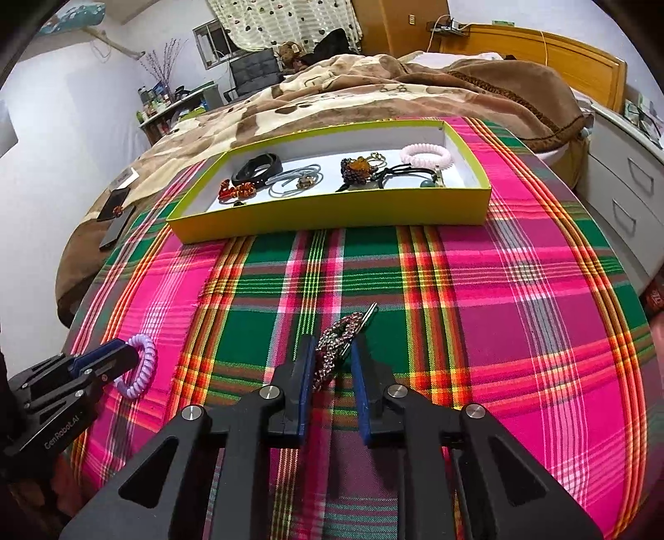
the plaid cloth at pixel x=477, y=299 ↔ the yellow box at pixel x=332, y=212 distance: 11 cm
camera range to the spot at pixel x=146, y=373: 14 cm
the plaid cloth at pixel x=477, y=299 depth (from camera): 13 cm
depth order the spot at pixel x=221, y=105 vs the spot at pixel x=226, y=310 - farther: the spot at pixel x=221, y=105
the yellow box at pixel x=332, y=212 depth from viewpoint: 18 cm
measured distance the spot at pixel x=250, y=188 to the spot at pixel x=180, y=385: 20 cm
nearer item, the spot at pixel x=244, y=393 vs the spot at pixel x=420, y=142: the spot at pixel x=244, y=393
